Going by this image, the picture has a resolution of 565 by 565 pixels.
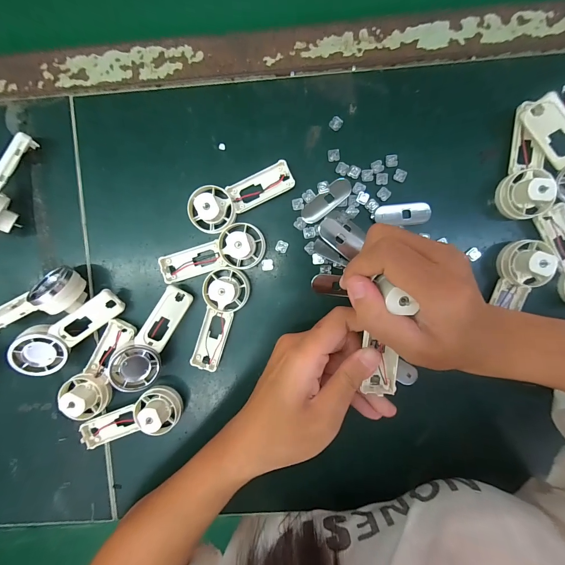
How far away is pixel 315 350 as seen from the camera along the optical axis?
0.589 feet

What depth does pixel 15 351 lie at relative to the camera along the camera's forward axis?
0.241 m

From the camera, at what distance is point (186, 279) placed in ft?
0.870

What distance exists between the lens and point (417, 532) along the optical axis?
0.678 ft

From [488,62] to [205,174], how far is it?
0.259 meters

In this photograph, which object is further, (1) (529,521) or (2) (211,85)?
(2) (211,85)

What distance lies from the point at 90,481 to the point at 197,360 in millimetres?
161

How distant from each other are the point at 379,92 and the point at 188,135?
0.562 feet

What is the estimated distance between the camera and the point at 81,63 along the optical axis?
0.257 m

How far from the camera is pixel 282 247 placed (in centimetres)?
26.3

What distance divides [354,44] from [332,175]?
0.365 ft

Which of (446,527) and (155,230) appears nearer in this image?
(446,527)

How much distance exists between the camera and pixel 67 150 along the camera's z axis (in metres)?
0.263

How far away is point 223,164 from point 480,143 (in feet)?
0.738

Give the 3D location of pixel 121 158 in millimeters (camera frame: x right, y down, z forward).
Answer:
(-146, -112, 266)

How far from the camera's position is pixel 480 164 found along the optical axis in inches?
9.93

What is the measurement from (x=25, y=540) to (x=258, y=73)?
1.728m

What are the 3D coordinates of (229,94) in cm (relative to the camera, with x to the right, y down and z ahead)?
(-4.7, -16.5, 25.6)

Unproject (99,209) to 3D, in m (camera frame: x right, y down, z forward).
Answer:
(-0.167, -0.067, 0.268)

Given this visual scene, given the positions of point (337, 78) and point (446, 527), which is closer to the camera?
point (446, 527)

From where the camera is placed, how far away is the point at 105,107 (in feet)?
0.859
